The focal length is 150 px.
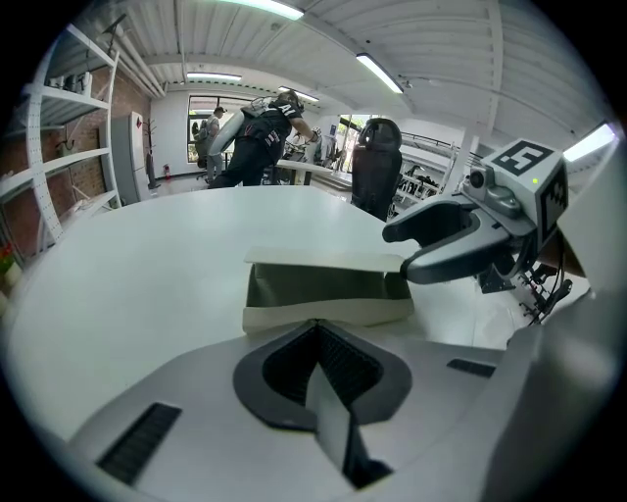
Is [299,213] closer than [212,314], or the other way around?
[212,314]

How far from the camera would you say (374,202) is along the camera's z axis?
31.83 inches

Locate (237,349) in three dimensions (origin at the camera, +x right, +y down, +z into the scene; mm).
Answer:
(-45, 59, 71)

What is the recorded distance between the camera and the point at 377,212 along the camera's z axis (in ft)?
2.616

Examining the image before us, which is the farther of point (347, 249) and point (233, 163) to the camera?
point (233, 163)

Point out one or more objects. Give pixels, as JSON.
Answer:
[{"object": "case", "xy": [323, 294]}]

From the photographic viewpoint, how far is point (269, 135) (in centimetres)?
98.2

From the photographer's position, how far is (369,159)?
0.742 meters

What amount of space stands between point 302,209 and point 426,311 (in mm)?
316

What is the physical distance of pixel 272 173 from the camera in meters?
1.642

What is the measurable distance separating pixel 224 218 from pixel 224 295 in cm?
17.8

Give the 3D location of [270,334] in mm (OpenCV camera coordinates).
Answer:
(-27, 53, 82)

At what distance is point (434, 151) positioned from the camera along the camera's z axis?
2.546 meters

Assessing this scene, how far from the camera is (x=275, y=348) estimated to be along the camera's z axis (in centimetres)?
7.3

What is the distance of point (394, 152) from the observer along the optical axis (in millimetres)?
555

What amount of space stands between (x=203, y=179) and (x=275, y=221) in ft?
15.698

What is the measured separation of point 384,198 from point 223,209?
735 millimetres

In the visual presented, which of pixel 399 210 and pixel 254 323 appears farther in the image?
pixel 399 210
